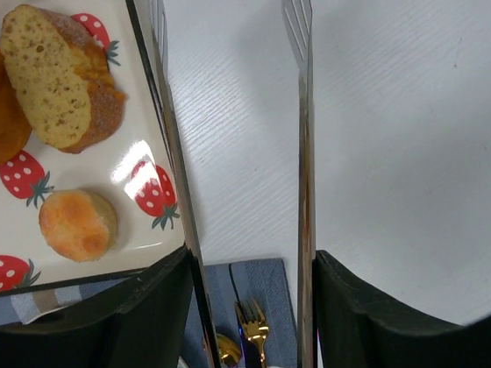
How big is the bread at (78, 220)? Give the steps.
Actual size ≈ 6.4 cm
Edge pixels: (78, 189), (78, 261)
Size in the image = 261 - 189 = 72 px
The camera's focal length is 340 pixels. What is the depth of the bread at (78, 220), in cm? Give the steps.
Depth = focal length * actual size / size in the image = 340 * 6.4 / 72 = 30.2 cm
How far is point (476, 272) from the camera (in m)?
0.297
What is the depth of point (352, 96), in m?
0.273
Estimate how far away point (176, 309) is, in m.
0.122
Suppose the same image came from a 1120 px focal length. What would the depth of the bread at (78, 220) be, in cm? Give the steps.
Depth = focal length * actual size / size in the image = 1120 * 6.4 / 72 = 99.6 cm
